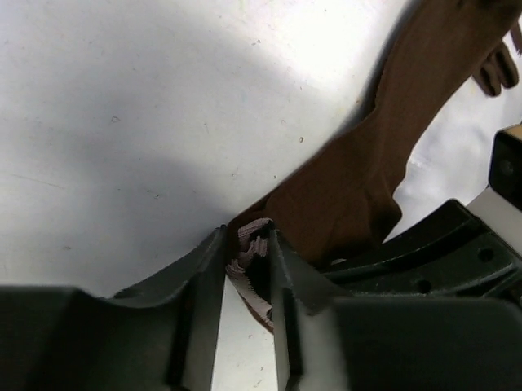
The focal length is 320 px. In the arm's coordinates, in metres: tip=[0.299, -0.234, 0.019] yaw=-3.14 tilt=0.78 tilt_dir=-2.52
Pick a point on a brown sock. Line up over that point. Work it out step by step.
Brown sock: at (334, 209)
Where the gripper would land: (242, 231)
Error right in the picture ≈ 0.065 m
Error up in the picture ≈ -0.008 m (measured parallel to the ground, though from here the point appears above the landing spot)
Picture right, in the arm's axes = (cos(yaw), sin(yaw)) = (cos(-3.14), sin(-3.14)) = (-1.000, -0.002)
Picture up, in the arm's axes = (-sin(yaw), cos(yaw)) = (0.002, -1.000)
Move = error right · picture right + error up · picture up = 0.065 · (-1.000, -0.002) + (-0.008) · (0.002, -1.000) = (-0.065, 0.008) m
New position = tip + move = (0.299, -0.234) + (-0.065, 0.008) = (0.234, -0.226) m
Distance to move = √((-0.065)² + 0.008²) = 0.065 m
Lined up before moving (within 0.02 m)? 0.065 ≥ 0.02, so no
